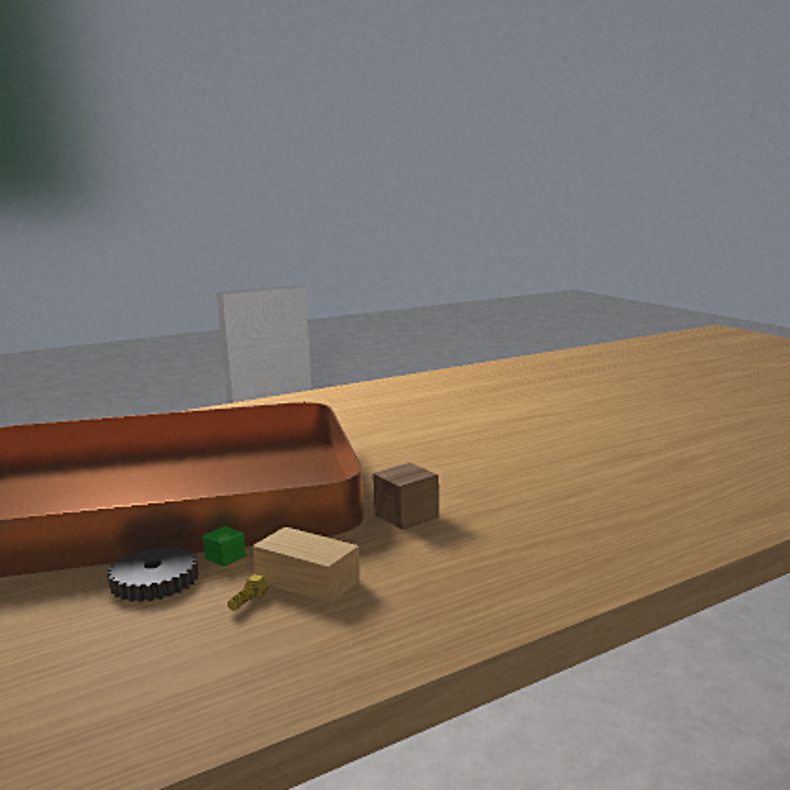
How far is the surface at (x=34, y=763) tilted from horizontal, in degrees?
around 0 deg
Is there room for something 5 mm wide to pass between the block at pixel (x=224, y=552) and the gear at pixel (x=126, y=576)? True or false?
true
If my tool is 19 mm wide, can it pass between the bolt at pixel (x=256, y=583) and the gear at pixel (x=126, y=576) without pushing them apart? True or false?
true
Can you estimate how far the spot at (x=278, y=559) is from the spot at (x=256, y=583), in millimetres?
around 21 mm
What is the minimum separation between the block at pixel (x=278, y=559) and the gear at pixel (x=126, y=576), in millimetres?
around 40 mm
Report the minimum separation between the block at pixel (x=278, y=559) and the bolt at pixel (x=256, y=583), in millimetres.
around 9 mm
